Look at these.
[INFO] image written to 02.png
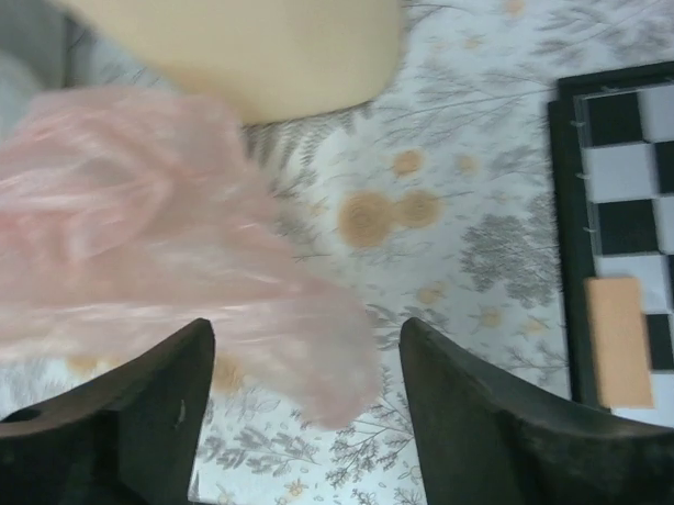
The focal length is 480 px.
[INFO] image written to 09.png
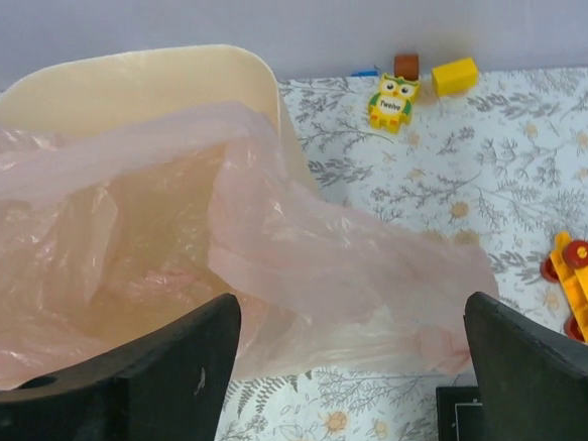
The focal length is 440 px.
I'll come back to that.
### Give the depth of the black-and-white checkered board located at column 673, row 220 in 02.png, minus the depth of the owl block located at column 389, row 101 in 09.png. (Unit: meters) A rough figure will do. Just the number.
-0.24

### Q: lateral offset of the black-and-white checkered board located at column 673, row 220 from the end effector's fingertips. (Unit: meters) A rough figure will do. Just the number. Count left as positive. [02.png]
-0.22

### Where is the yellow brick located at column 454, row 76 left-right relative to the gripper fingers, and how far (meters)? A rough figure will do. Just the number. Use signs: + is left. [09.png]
-0.12

